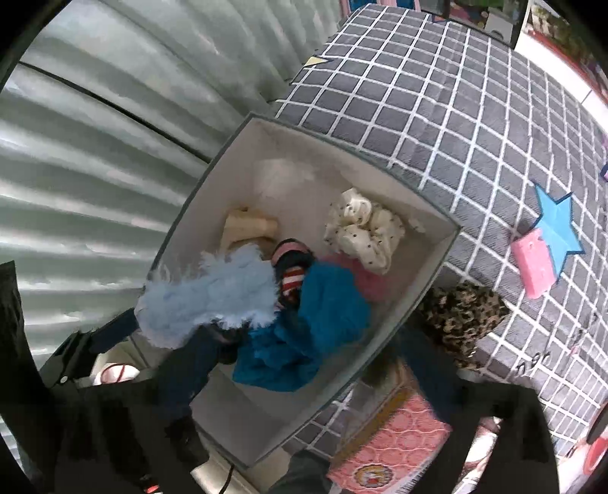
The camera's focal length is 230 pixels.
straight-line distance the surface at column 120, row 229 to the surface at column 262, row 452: 80.2 cm
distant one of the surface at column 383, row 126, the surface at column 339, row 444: The surface at column 383, row 126
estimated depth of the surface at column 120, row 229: 61.6 cm
